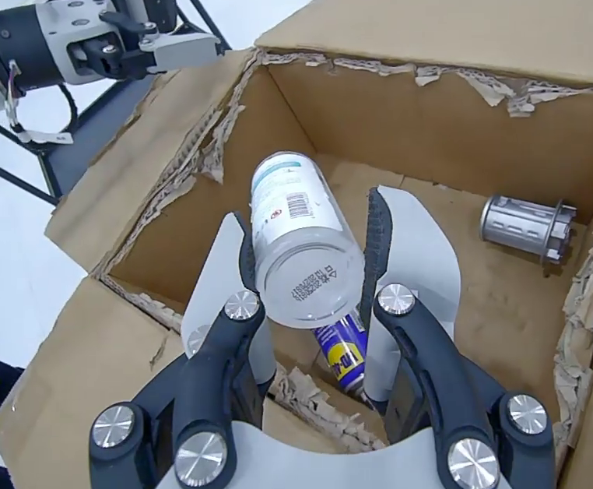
distance camera to the open brown cardboard box at (466, 142) - 28.7cm
closest to lens, the point at (206, 247) or the point at (139, 454) - the point at (139, 454)
range to the point at (533, 304) - 29.2cm
extra camera distance the point at (43, 263) compared to the point at (498, 57) - 151.6cm
lens-to-point at (289, 5) distance - 184.1cm
